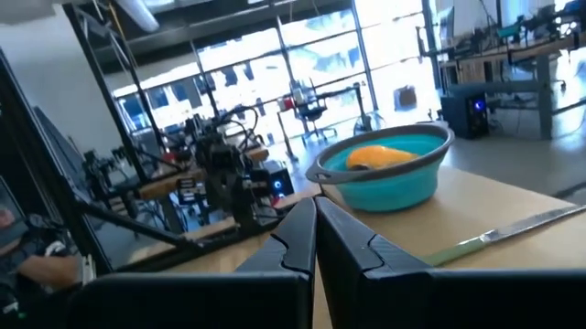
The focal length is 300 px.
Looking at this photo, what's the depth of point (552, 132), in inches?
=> 116.0 inches
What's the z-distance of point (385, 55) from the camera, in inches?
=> 185.6 inches
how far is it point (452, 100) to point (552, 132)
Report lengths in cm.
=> 105.8 centimetres
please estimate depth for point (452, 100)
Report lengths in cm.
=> 367.9 centimetres
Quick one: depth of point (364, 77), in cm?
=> 488.1 centimetres
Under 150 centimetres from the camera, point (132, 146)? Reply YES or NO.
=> NO
